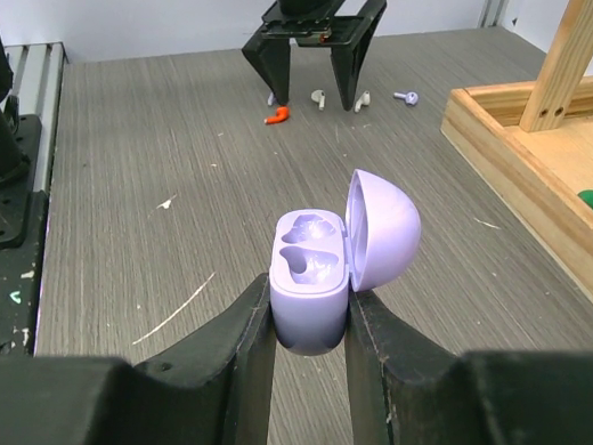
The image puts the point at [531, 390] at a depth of 0.03 meters.
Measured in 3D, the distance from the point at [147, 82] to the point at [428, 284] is 0.43 meters.
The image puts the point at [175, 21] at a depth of 0.67 meters.
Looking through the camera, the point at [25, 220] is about 0.38 meters away.
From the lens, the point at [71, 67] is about 0.60 meters away.
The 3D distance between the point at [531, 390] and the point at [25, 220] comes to 0.43 meters.
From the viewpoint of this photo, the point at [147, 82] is 0.57 meters away.
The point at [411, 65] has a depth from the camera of 0.63 meters.
